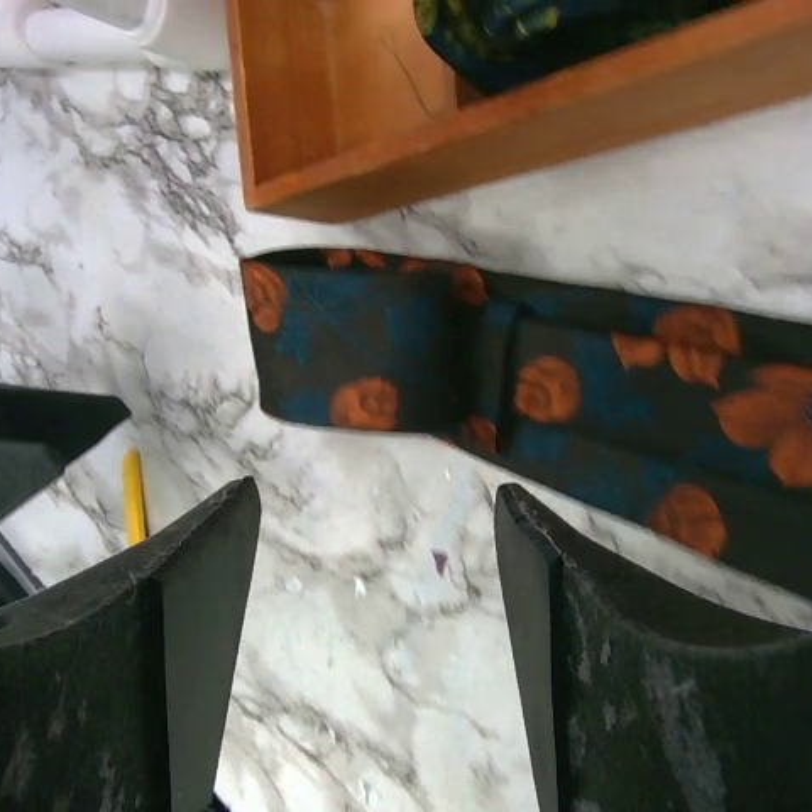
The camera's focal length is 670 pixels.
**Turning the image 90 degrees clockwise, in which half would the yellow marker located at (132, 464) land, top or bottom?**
top

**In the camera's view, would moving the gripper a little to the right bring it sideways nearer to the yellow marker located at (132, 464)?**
no

